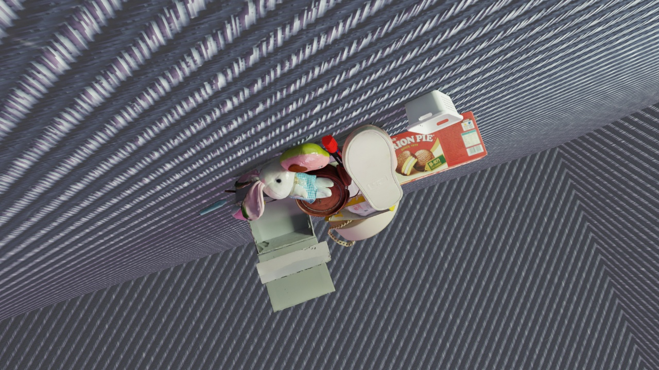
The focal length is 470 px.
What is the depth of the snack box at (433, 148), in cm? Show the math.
Edges: (396, 167), (482, 139)
Physical span ≈ 21.7 cm
Span in the image = √((482 − 396)² + (167 − 139)²) = 90 px
Depth = focal length × physical span / span in the image = 470 × 21.7 / 90 = 113.3 cm
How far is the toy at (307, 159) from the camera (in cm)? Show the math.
Edges: (280, 164), (329, 153)
Physical span ≈ 9.6 cm
Span in the image = √((329 − 280)² + (164 − 153)²) = 50 px
Depth = focal length × physical span / span in the image = 470 × 9.6 / 50 = 90.2 cm
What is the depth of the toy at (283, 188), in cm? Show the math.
Edges: (233, 213), (333, 182)
Physical span ≈ 21.7 cm
Span in the image = √((333 − 233)² + (213 − 182)²) = 105 px
Depth = focal length × physical span / span in the image = 470 × 21.7 / 105 = 97.1 cm
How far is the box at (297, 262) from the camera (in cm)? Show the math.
Edges: (272, 201), (306, 301)
Physical span ≈ 27.3 cm
Span in the image = √((306 − 272)² + (301 − 201)²) = 106 px
Depth = focal length × physical span / span in the image = 470 × 27.3 / 106 = 121.0 cm
